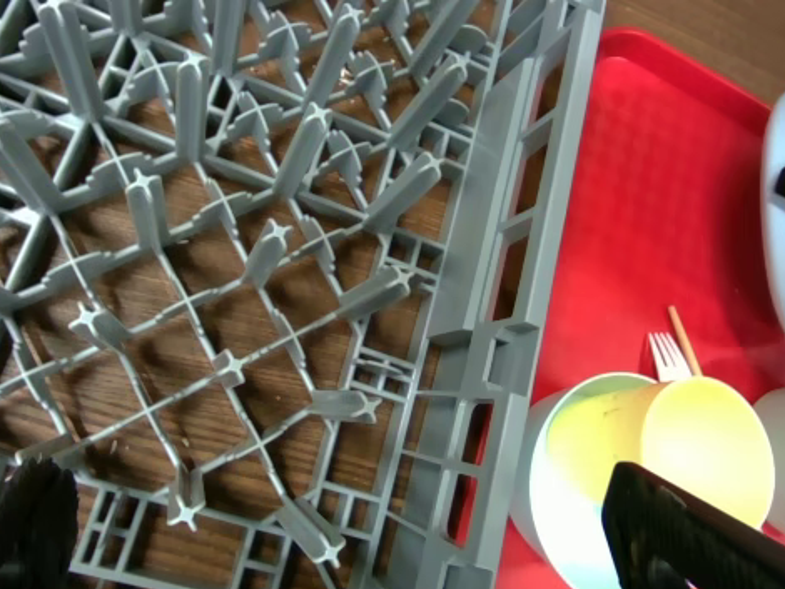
From the camera's view, if a tape measure were pulled out from the gripper to reach the yellow cup, which way would it extend, left or right? right
To centre the red serving tray at 663,226 in the next shot, should the wrist yaw right or left? right
If someone slid the yellow cup farther out on the gripper's same side, would it move left or right as seen by the camera? right
